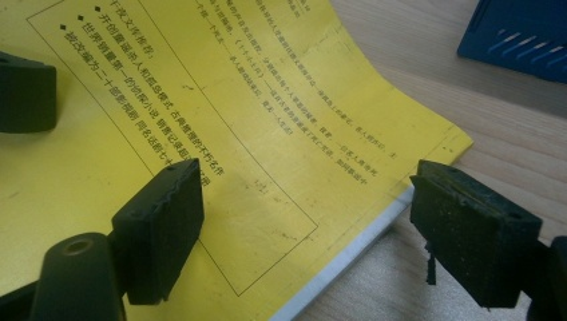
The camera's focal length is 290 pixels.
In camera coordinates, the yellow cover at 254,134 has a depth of 11 cm.
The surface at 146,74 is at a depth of 12 cm.
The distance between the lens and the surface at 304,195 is 9 cm.
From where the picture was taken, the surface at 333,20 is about 15 cm away.
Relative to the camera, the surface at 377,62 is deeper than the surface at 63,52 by 5 cm.
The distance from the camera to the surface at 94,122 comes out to 12 cm.
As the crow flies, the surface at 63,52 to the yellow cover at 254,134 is 8 cm.
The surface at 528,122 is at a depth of 13 cm.
